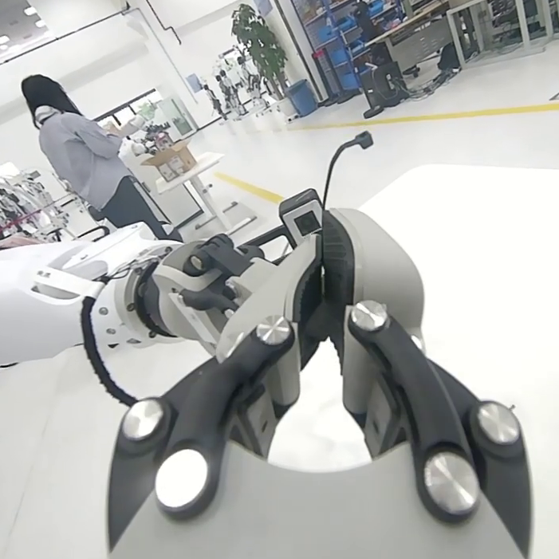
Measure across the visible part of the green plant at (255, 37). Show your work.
True span ≈ 127.3 cm
Edges: (236, 9), (286, 82)
Span in the image = sqrt((286 - 236)^2 + (82 - 9)^2) = 88 px
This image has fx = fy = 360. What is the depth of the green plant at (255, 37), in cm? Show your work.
Depth = focal length * true span / span in the image = 360 * 127.3 / 88 = 520.8 cm
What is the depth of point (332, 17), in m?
4.425
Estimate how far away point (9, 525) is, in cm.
142.8
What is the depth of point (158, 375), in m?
1.847
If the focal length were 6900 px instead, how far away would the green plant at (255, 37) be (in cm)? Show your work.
Depth = focal length * true span / span in the image = 6900 * 127.3 / 88 = 9981.5 cm
